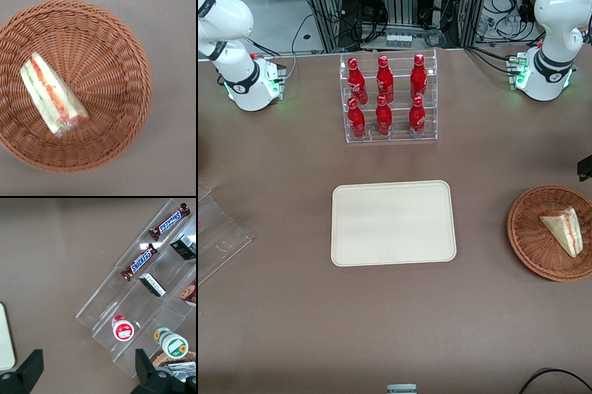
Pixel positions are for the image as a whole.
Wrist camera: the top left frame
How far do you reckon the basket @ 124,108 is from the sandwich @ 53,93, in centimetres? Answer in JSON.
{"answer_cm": 15.1}

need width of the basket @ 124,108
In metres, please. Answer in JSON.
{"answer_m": 0.289}

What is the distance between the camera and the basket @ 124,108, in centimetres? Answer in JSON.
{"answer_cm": 44.7}

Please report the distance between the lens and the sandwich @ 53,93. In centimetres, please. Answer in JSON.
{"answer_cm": 35.8}

